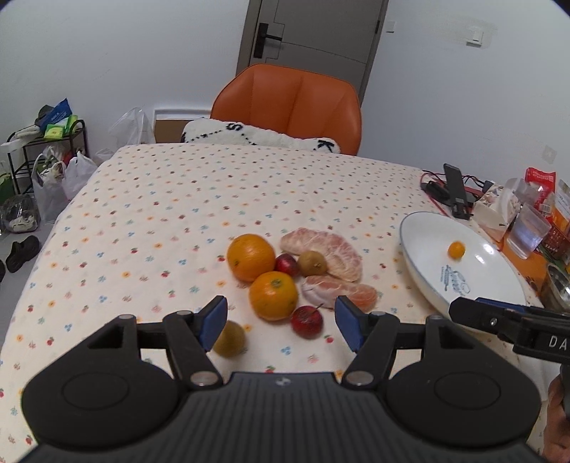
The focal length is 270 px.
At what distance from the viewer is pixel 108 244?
231 millimetres

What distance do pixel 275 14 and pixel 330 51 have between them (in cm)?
43.8

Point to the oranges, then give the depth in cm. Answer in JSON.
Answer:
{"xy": [273, 296], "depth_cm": 19.2}

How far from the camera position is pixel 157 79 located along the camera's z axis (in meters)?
1.279

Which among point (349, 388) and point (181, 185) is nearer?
point (349, 388)

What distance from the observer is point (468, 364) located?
0.181 feet

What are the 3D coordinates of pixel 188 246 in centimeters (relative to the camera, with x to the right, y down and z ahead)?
(-9.4, 0.9, 25.5)

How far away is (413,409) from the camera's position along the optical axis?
1.77 inches

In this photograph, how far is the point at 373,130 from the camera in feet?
5.168

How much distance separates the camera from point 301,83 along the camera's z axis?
2.511ft

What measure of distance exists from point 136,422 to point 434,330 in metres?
0.094

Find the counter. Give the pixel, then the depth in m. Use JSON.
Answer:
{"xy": [143, 214], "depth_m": 0.279}

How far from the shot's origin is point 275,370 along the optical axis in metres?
0.173

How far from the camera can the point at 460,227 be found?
33.2 centimetres

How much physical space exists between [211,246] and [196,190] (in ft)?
0.375

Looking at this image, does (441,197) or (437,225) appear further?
(441,197)

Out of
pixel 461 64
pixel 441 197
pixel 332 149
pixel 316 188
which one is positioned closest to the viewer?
pixel 316 188

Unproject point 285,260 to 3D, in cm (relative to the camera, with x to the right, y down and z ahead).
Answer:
(0.3, 2.0, 23.5)

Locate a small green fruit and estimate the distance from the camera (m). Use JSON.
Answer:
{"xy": [230, 338], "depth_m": 0.170}

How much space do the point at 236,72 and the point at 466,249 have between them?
5.173 ft
